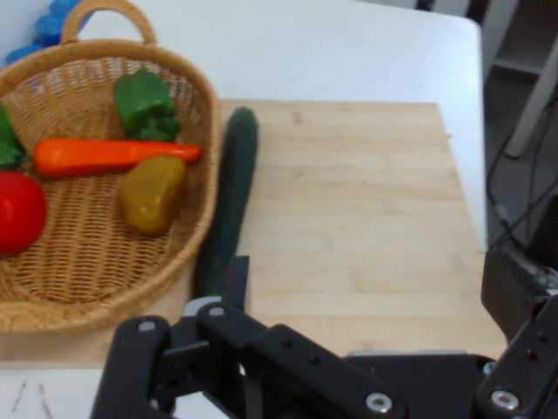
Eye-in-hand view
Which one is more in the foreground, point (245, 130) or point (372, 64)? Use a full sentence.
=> Point (245, 130) and point (372, 64) differ in depth, and the closer of them is point (245, 130).
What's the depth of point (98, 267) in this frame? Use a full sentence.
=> The scene depth at point (98, 267) is 0.527 metres.
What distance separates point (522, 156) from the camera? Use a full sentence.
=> The camera sees point (522, 156) at a depth of 1.515 metres.
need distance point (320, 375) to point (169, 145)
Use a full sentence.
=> Point (320, 375) and point (169, 145) are 0.523 metres apart.
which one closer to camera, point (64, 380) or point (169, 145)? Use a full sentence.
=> Measured from the camera, the closer of point (64, 380) and point (169, 145) is point (64, 380).
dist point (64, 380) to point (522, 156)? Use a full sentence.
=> The direct distance between point (64, 380) and point (522, 156) works out to 1.400 metres.
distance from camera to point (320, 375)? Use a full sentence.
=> The camera sees point (320, 375) at a depth of 0.102 metres.
